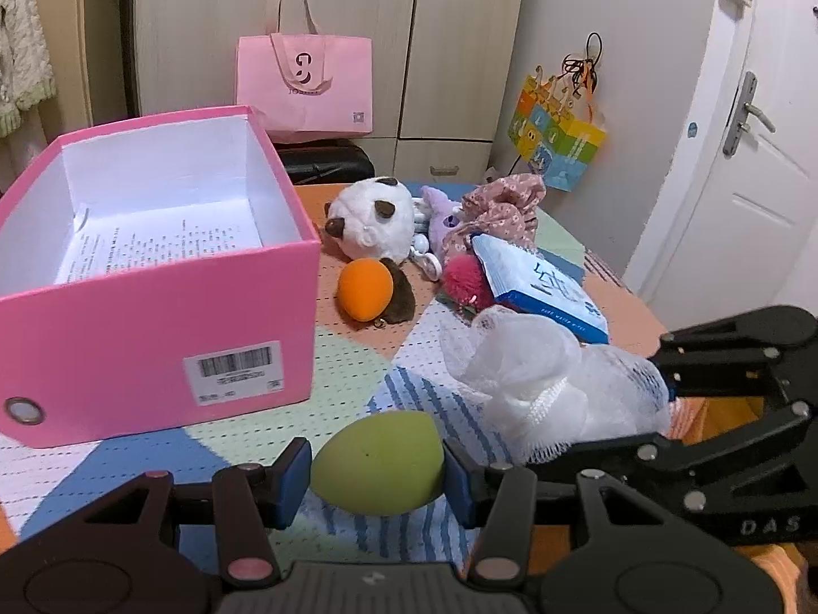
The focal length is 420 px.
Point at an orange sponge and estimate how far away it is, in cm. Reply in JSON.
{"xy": [364, 284], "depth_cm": 28.6}
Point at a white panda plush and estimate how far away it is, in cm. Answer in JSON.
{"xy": [370, 217], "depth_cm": 31.9}
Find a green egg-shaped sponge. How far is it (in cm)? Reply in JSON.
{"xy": [383, 465], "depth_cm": 14.1}
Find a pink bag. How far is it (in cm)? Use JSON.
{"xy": [308, 87], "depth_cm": 81.1}
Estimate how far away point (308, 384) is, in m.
0.237
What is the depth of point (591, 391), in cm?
14.6
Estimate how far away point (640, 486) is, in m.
0.113
